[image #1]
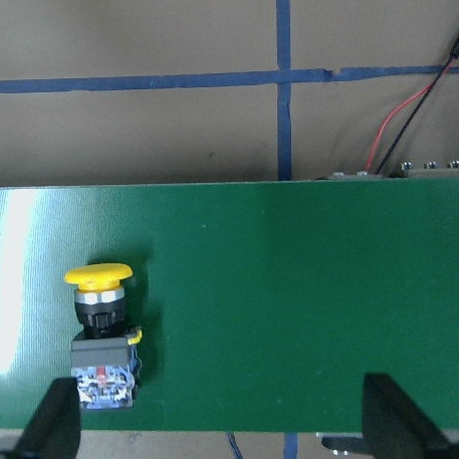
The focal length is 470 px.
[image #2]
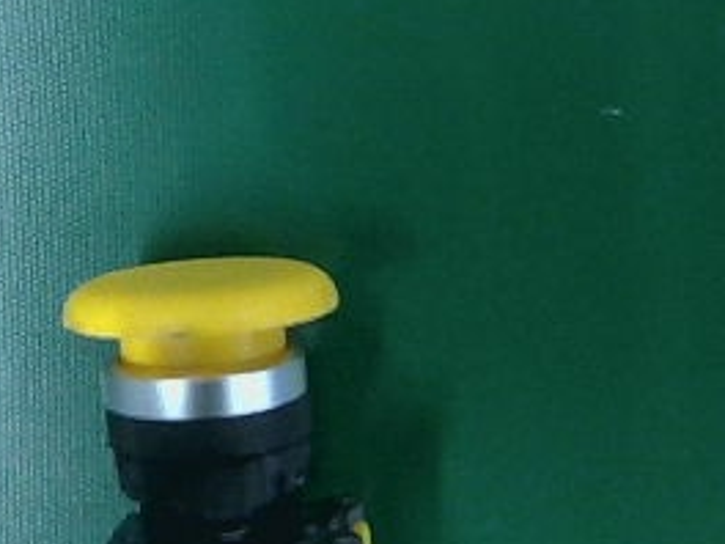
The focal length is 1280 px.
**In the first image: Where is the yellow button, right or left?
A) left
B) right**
A

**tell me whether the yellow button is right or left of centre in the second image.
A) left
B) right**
A

